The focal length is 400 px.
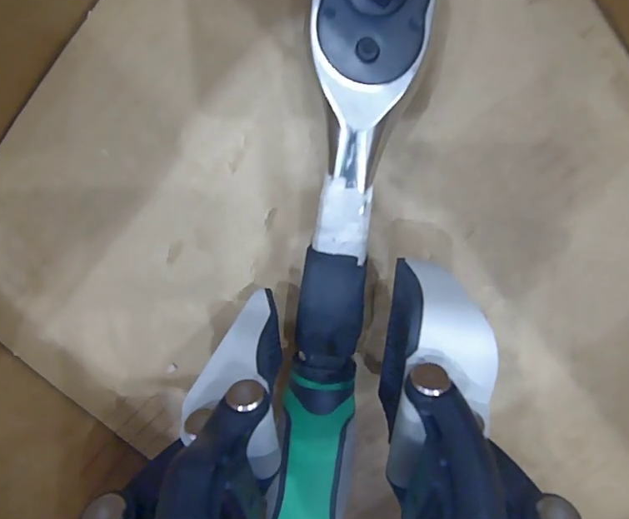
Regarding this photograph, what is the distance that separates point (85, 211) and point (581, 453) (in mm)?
200

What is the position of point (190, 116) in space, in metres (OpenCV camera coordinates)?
(-0.038, -0.043, 0.126)

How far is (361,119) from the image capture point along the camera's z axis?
0.314ft

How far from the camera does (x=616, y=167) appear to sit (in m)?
0.113

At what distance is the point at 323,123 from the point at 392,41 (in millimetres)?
37

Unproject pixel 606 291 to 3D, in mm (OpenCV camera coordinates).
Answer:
(97, 11, 124)

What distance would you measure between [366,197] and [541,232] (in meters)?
0.061

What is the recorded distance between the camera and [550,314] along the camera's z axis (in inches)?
5.08

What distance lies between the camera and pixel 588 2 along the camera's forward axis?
4.00 inches

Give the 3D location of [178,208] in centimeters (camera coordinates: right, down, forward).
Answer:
(-4.5, -1.6, 13.5)

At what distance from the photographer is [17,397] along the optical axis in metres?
0.150

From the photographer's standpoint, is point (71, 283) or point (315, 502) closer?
point (315, 502)

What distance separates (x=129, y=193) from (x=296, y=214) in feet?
0.179

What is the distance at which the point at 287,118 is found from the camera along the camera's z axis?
0.403 feet

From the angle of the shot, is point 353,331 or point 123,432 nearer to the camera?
point 353,331

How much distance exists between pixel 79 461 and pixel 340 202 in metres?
0.138

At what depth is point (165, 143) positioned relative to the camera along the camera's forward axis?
12.9 cm

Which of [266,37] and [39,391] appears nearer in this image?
[266,37]

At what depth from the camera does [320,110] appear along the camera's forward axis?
0.396 ft

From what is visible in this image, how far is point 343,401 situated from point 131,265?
0.086m

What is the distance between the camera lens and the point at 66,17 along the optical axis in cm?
11.6
